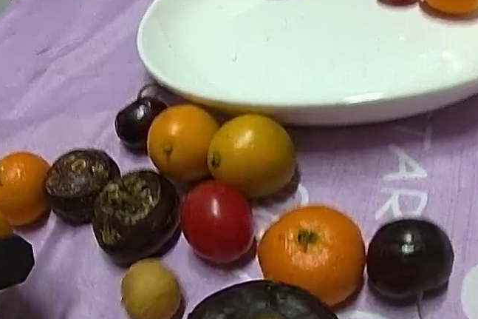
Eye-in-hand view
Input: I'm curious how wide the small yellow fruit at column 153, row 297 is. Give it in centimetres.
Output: 2.5
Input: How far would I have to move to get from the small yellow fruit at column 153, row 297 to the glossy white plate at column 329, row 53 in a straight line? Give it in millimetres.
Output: 177
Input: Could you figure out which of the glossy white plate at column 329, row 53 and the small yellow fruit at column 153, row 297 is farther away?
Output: glossy white plate
